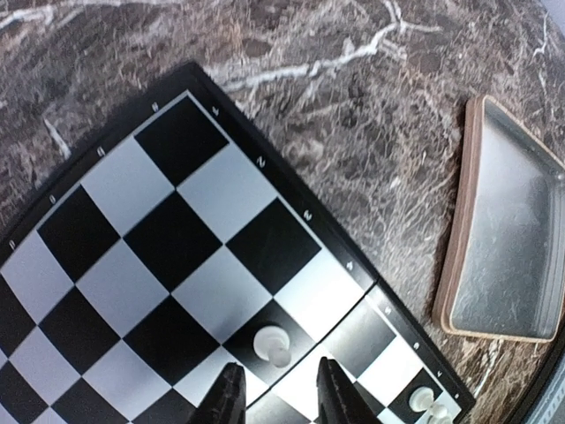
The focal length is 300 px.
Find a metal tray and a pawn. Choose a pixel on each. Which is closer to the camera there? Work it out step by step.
Metal tray: pixel (500, 284), depth ≈ 18.0 cm
Pawn: pixel (271, 342), depth ≈ 12.5 cm
Comparison: 12.5 < 18.0
Closer to the camera: pawn
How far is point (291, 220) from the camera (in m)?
0.135
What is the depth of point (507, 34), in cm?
21.8
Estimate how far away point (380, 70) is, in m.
0.171
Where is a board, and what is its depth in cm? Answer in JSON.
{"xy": [177, 240], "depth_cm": 12.3}
